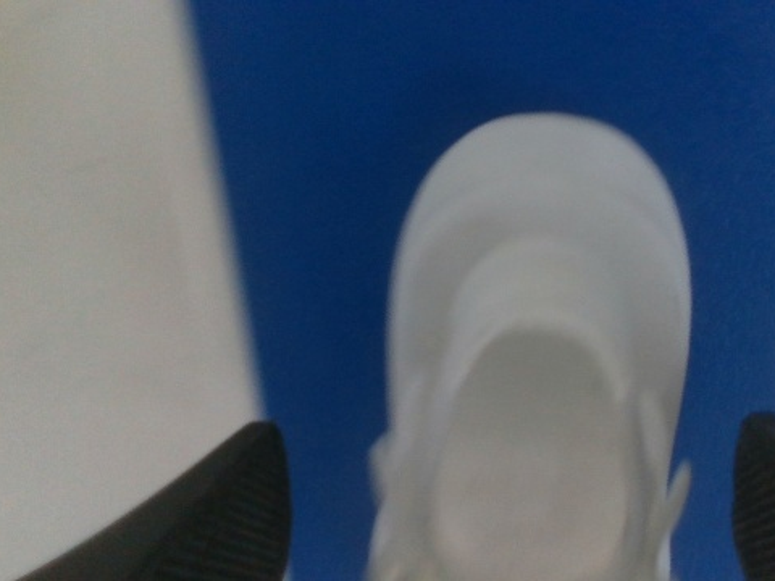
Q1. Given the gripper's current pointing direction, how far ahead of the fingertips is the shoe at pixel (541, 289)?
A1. Still 3.2 cm.

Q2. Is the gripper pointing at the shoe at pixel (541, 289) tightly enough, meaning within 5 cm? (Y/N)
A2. Y

